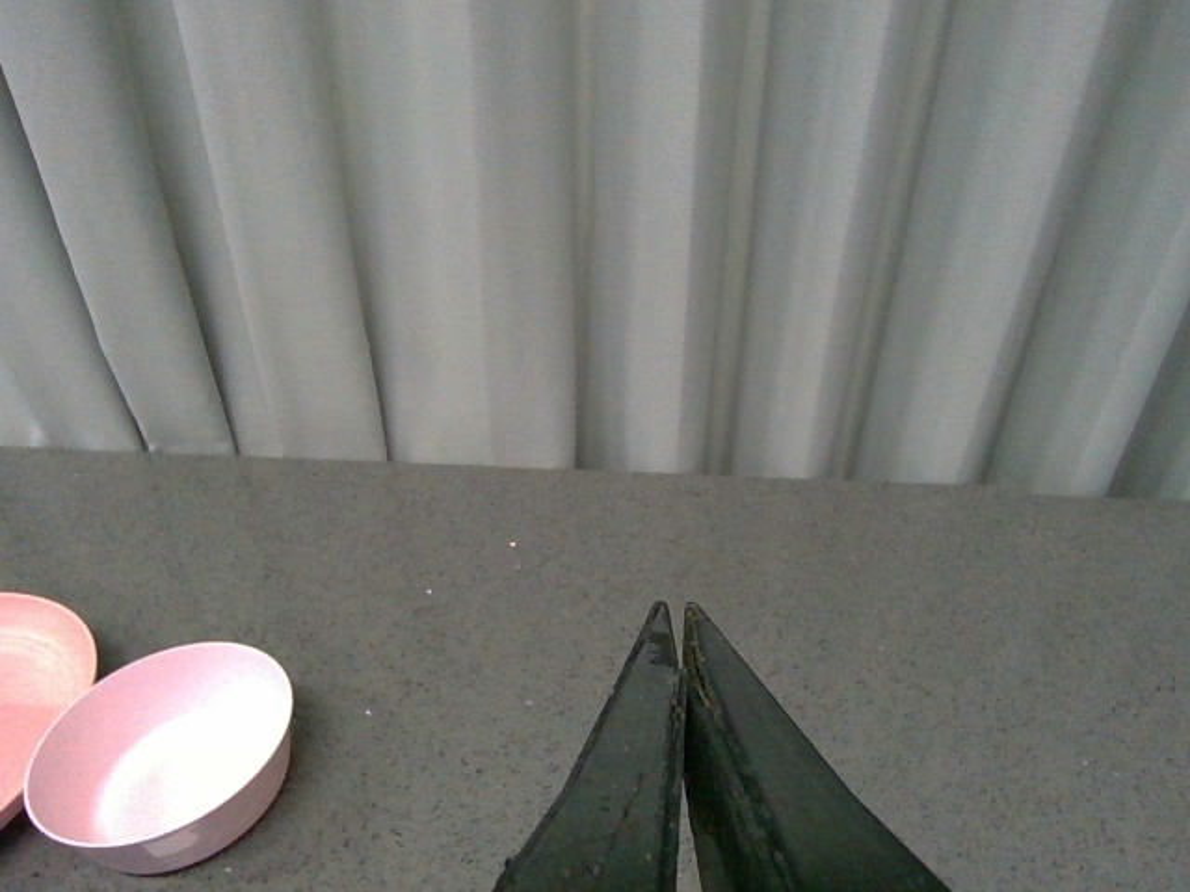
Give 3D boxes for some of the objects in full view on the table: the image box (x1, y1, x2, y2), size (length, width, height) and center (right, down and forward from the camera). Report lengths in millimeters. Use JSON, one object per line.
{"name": "pink bowl", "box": [24, 643, 292, 873], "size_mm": [119, 116, 50], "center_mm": [-220, 168, 382]}

